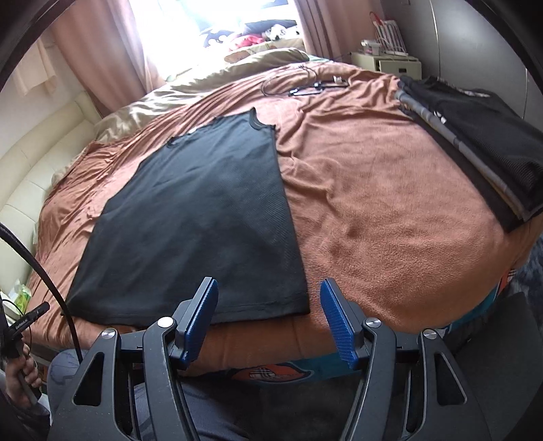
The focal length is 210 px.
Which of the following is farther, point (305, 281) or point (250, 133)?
point (250, 133)

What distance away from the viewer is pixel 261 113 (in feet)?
1.863

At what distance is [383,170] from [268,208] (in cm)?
17.9

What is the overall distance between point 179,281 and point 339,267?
0.180m

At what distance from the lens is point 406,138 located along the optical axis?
0.991 ft

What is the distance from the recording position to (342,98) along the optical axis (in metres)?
0.492

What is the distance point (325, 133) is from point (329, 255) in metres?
0.273

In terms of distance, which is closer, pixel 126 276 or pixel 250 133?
pixel 126 276

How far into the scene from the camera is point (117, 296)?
0.793ft

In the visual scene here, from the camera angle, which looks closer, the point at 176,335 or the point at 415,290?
the point at 176,335

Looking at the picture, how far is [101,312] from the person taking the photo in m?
0.228

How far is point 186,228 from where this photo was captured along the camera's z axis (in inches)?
11.17

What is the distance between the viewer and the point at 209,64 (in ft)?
4.084

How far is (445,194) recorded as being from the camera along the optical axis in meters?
0.211

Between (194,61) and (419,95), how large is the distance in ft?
5.437

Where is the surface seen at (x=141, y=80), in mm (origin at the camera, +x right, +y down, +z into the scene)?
(-956, -1115, 1086)

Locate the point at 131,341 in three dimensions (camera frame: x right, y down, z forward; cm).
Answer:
(-5.9, 4.8, 6.9)

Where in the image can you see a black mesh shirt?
(204, 210)

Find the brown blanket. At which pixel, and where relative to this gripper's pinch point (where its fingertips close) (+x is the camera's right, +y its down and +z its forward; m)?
(380, 210), offset (0.132, -0.060, 0.103)
